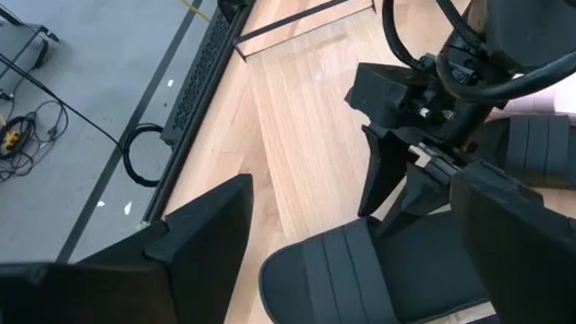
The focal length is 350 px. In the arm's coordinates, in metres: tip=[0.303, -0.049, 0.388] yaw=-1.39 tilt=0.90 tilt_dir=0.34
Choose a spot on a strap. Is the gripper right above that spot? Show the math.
Strap: at (348, 291)
Where the gripper would land: (392, 286)
Gap right in the picture ≈ -0.035 m
Gap up in the picture ≈ -0.006 m
Picture right, in the arm's axes = (cos(yaw), sin(yaw)) = (cos(-1.39), sin(-1.39)) = (0.180, -0.984)
Picture up, in the arm's axes = (-sin(yaw), cos(yaw)) = (0.984, 0.180)
Move = gap right × picture right + gap up × picture up = -0.035 × (0.180, -0.984) + (-0.006) × (0.984, 0.180) = (-0.012, 0.033) m
Goal = tip + move = (0.303, -0.049) + (-0.012, 0.033) = (0.291, -0.016) m
Distance to move = √((-0.012)² + 0.033²) = 0.035 m
Lined up (within 0.02 m)? 0.035 ≥ 0.02, so no
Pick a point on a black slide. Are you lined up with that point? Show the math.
Black slide: at (554, 154)
Where the gripper would land: (392, 286)
Gap right in the picture ≈ 0.207 m
Gap up in the picture ≈ 0.152 m
Picture right, in the arm's axes = (cos(yaw), sin(yaw)) = (cos(-1.39), sin(-1.39)) = (0.180, -0.984)
Picture up, in the arm's axes = (-sin(yaw), cos(yaw)) = (0.984, 0.180)
Move = gap right × picture right + gap up × picture up = 0.207 × (0.180, -0.984) + 0.152 × (0.984, 0.180) = (0.187, -0.176) m
Goal = tip + move = (0.303, -0.049) + (0.187, -0.176) = (0.490, -0.225) m
Distance to move = √(0.187² + (-0.176)²) = 0.257 m
Lined up (within 0.02 m)? 0.257 ≥ 0.02, so no
